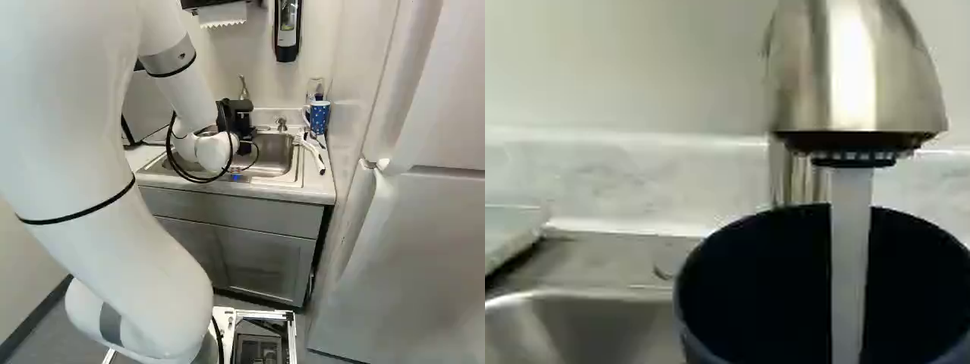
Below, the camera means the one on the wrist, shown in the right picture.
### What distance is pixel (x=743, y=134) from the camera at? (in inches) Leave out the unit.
17.5

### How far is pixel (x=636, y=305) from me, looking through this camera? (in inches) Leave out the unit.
14.1

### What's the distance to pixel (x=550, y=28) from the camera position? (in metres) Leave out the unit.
0.470

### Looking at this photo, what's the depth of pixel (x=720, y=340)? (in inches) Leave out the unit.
4.8

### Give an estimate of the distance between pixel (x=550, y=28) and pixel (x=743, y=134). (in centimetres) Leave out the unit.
19.6

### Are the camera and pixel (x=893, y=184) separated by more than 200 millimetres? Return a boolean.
true

